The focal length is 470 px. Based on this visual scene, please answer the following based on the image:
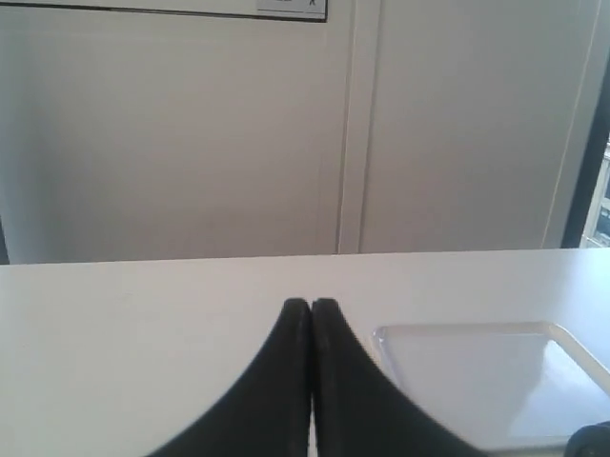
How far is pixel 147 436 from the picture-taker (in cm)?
42.7

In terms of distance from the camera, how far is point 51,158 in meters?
0.85

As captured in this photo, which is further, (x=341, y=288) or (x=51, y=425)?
(x=341, y=288)

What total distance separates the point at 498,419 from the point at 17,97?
2.828 ft

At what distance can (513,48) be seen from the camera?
872mm

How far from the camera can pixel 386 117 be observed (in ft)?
2.90

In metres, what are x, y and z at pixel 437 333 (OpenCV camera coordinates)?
(0.172, 0.162, 0.606)

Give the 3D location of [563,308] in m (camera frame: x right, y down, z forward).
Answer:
(0.377, 0.147, 0.686)

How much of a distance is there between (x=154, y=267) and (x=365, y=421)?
72.5 centimetres

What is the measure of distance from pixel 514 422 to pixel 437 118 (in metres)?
0.58

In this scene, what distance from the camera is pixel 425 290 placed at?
71.7 cm

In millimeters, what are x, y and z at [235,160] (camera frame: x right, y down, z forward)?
(-128, -90, 893)

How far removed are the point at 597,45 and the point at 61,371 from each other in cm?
101.0

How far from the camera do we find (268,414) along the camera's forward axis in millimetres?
69

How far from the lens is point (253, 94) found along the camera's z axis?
860 mm

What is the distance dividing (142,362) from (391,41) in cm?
65.5

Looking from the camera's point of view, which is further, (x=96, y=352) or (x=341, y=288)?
(x=341, y=288)

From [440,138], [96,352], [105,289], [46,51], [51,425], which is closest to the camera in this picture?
[51,425]

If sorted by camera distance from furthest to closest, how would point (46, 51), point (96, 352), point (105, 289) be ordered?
point (46, 51)
point (105, 289)
point (96, 352)

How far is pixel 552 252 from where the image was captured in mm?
883

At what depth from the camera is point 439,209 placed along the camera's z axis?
96.6cm

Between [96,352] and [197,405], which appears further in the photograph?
[96,352]

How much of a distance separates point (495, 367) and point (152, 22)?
0.74m
